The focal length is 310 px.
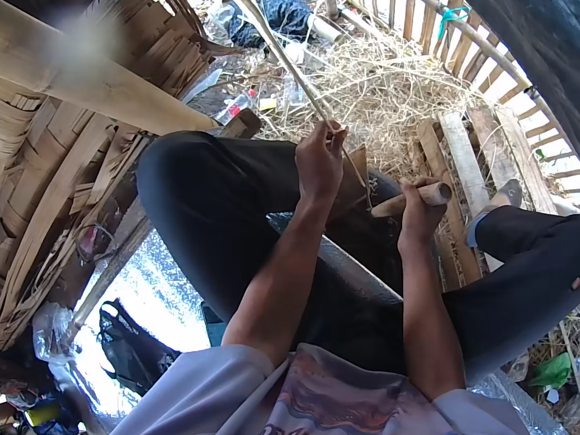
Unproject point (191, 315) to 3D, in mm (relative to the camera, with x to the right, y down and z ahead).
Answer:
(-228, 223, 663)

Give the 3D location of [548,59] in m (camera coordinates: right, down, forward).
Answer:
(0.459, -0.284, 0.361)

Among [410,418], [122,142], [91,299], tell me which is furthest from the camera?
[91,299]

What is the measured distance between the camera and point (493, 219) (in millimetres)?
609

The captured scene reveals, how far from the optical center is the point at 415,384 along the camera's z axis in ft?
1.200

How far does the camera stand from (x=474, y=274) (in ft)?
2.443

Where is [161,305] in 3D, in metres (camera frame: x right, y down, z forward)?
(-0.315, 0.213, 0.685)

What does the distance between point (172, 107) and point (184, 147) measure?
0.288 m

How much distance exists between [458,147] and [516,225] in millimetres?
378

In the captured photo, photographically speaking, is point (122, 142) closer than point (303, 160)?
No

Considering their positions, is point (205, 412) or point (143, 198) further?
point (143, 198)

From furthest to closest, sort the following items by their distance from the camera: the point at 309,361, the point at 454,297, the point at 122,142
the point at 122,142 > the point at 454,297 > the point at 309,361

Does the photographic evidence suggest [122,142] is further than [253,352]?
Yes

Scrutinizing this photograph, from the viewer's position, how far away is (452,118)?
79.9cm

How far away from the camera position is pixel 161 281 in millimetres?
688

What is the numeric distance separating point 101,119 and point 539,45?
832 mm

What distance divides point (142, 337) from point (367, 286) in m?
0.567

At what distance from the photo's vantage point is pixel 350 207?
0.759 meters

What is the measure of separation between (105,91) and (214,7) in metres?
1.279

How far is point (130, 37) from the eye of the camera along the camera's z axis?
472 millimetres

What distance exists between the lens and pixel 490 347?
0.357 m

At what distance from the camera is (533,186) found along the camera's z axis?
0.739m

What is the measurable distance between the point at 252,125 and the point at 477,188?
2.073ft
